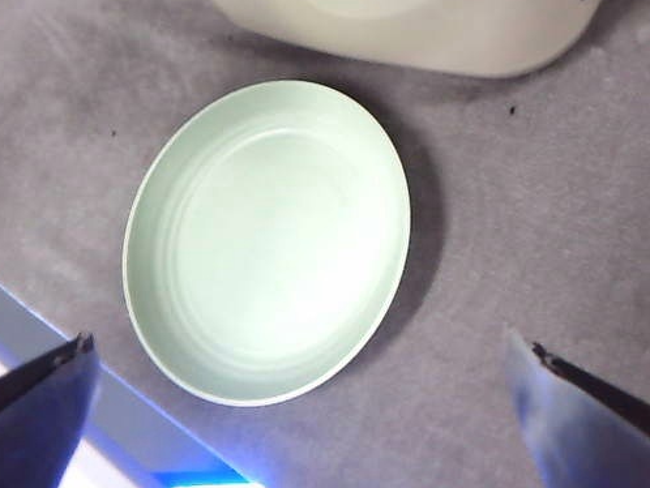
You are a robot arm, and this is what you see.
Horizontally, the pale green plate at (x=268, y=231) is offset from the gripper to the left.
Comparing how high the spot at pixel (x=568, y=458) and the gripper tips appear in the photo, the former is lower.
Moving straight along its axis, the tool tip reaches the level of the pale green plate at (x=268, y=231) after 23.4 cm.
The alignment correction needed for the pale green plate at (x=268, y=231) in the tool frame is 2.4 cm to the left and 6.0 cm down.
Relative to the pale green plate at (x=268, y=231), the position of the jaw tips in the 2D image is lower.
